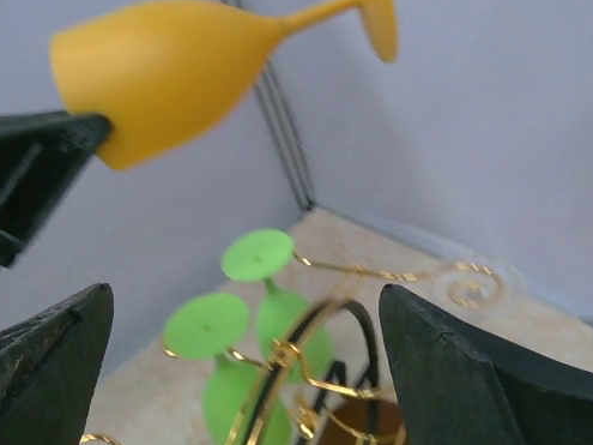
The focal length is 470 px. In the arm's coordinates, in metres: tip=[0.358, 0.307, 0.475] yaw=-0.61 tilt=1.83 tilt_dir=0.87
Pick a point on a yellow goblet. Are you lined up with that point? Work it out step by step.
Yellow goblet: pixel (164, 65)
Where the gripper would land if lowered straight down: below the picture
Error right in the picture ≈ -0.028 m
Error up in the picture ≈ 0.127 m
Picture right, in the arm's axes = (cos(yaw), sin(yaw)) = (cos(-0.61), sin(-0.61)) = (0.820, -0.573)
Picture up, in the arm's axes = (-sin(yaw), cos(yaw)) = (0.573, 0.820)
Move = error right × picture right + error up × picture up = -0.028 × (0.820, -0.573) + 0.127 × (0.573, 0.820) = (0.050, 0.120) m
Goal = tip + move = (0.358, 0.307) + (0.050, 0.120) = (0.408, 0.427) m
Distance to move = √(0.050² + 0.120²) = 0.130 m
Lined up (within 0.02 m)? 0.130 ≥ 0.02, so no
